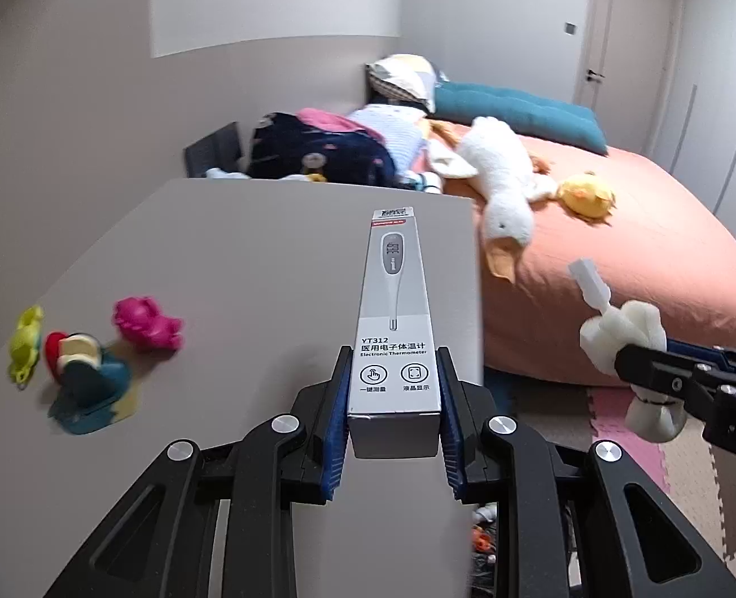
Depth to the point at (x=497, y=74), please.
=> Looks like 91.7 in.
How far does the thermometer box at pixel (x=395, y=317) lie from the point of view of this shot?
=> Close to 4.9 in.
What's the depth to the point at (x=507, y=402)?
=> Approximately 40.4 in.
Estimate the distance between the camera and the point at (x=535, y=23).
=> It's about 76.5 in away.
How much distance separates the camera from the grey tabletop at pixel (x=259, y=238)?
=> It's 14.6 in away.
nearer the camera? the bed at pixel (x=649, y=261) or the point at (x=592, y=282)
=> The point at (x=592, y=282) is the nearer one.
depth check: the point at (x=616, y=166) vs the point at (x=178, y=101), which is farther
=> The point at (x=616, y=166), by depth.
